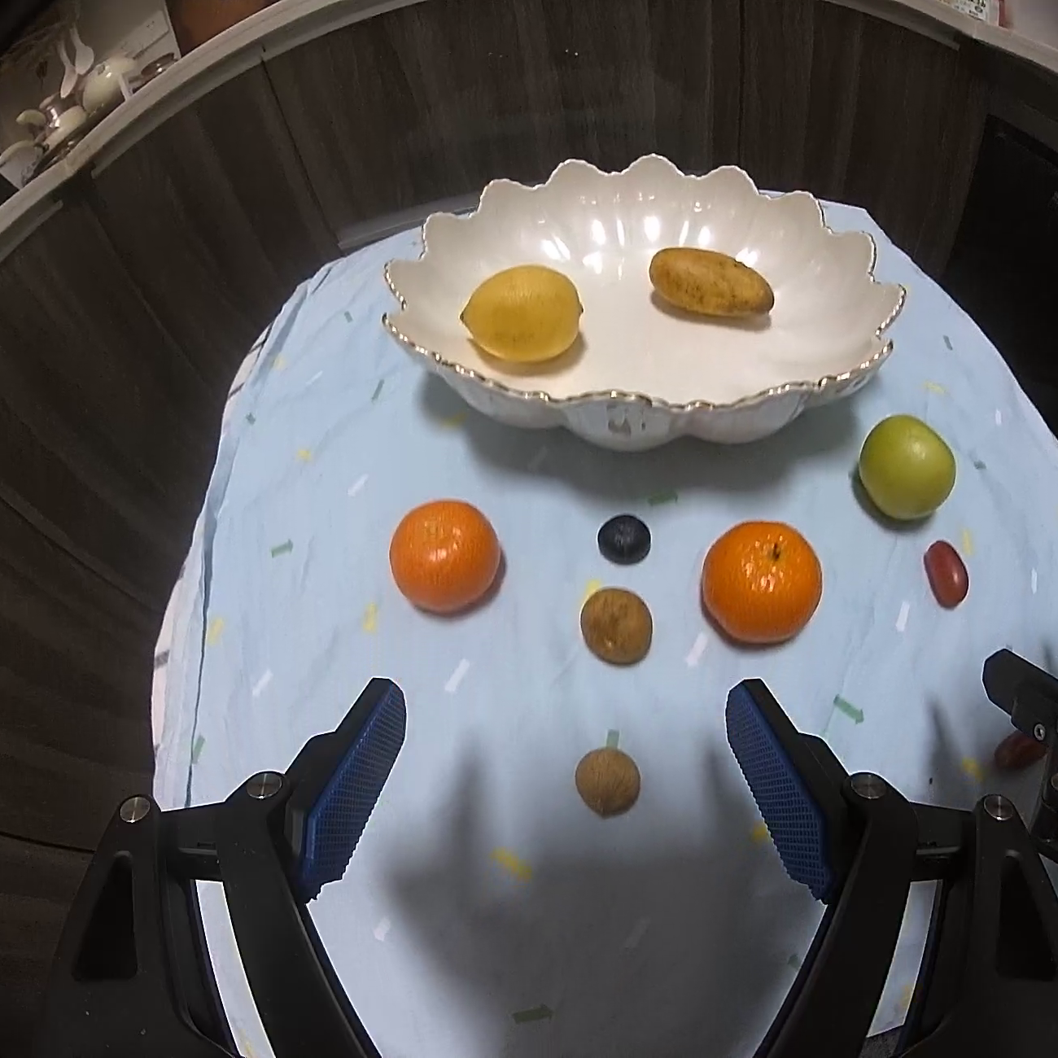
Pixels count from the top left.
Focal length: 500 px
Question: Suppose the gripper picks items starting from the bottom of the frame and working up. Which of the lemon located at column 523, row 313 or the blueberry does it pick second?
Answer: the lemon

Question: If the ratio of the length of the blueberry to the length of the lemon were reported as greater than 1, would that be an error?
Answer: yes

